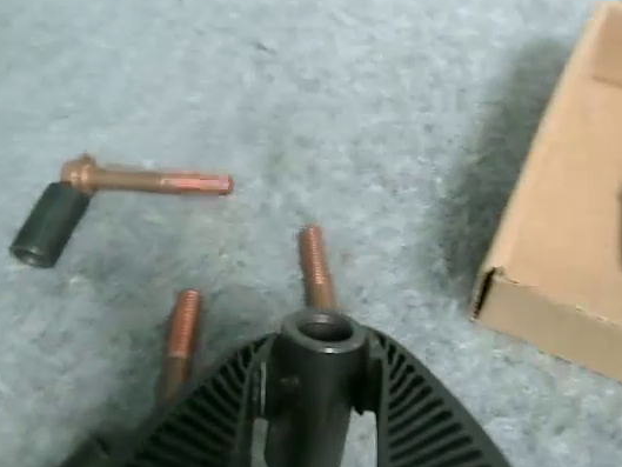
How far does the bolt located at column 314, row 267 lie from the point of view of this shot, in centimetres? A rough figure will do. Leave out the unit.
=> 21
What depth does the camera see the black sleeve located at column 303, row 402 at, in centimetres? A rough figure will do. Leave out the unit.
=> 11
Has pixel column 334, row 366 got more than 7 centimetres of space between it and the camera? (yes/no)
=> yes
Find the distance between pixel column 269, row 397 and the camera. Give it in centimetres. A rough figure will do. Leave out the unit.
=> 12
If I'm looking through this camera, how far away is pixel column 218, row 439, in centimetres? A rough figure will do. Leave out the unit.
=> 9
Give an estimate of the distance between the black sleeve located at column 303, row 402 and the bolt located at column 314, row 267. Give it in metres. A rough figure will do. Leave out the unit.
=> 0.10
